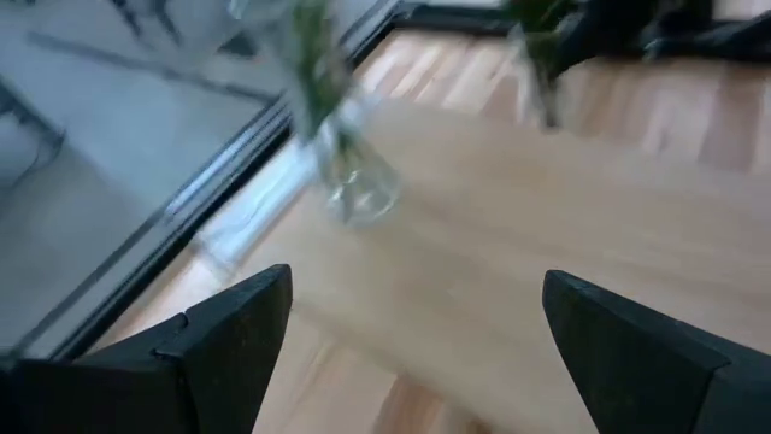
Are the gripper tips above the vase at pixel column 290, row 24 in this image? no
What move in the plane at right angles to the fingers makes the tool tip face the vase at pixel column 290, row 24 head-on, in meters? left 0.054; up 0.078
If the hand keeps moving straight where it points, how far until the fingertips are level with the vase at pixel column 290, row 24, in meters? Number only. 0.097
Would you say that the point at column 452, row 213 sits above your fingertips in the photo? yes
